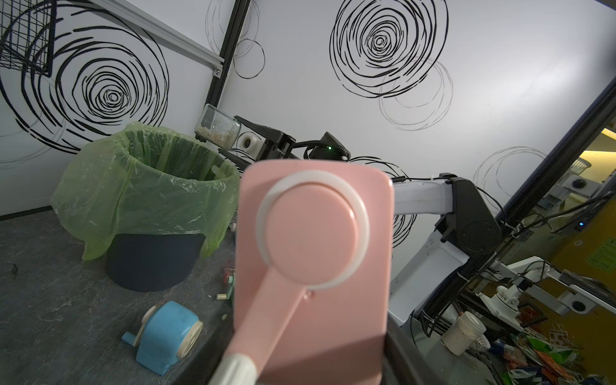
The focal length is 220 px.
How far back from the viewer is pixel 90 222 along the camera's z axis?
0.316 meters

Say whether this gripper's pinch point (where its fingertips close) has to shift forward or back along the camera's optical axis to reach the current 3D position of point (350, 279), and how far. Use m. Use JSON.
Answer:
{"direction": "back", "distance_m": 0.023}

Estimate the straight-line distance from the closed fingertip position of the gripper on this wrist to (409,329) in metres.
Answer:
0.665

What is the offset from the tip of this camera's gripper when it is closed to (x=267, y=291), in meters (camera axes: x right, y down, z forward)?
(-0.012, -0.022, -0.027)

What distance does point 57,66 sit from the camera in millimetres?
402

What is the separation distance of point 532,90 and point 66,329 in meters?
1.090

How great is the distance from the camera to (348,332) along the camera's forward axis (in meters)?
0.074

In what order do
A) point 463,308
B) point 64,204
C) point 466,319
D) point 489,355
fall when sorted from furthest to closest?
point 489,355
point 463,308
point 466,319
point 64,204

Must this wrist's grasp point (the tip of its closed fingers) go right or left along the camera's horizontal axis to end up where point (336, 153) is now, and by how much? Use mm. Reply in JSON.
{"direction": "right", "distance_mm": 58}

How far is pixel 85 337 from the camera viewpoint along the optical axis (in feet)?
1.052

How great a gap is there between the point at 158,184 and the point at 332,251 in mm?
334

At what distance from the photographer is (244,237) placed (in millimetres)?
74

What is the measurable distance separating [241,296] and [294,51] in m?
0.778

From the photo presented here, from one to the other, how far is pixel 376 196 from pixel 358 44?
28.64 inches

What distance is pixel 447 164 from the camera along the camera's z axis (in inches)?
25.81

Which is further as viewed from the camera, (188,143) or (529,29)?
(529,29)

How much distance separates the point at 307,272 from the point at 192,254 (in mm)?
441

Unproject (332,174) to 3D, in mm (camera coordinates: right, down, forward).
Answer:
(9, -7, 73)

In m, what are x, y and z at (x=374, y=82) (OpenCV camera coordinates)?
(0.210, -0.320, 0.657)

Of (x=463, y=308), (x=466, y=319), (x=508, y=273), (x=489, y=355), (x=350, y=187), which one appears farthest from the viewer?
(x=489, y=355)

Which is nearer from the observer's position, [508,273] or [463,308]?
[508,273]

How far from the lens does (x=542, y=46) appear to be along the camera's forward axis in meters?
0.549

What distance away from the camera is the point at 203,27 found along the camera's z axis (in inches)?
24.68

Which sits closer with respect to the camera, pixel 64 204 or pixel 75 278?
pixel 64 204

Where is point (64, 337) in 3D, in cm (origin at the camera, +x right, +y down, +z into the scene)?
(-35.0, 19.3, 31.0)

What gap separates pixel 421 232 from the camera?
71.7 centimetres

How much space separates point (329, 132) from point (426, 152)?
0.307m
